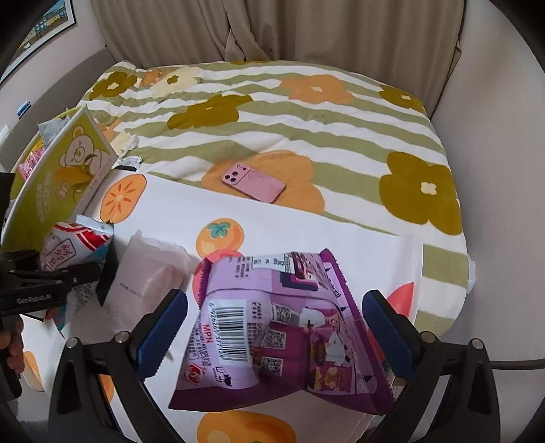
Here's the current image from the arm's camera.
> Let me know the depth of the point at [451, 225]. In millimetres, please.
around 320 mm
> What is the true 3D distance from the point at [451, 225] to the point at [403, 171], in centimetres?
around 16.7 cm
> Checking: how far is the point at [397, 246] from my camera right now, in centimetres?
around 16.3 cm
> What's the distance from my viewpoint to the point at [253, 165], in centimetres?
around 43.5 cm
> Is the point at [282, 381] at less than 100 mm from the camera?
yep
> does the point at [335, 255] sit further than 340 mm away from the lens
nope
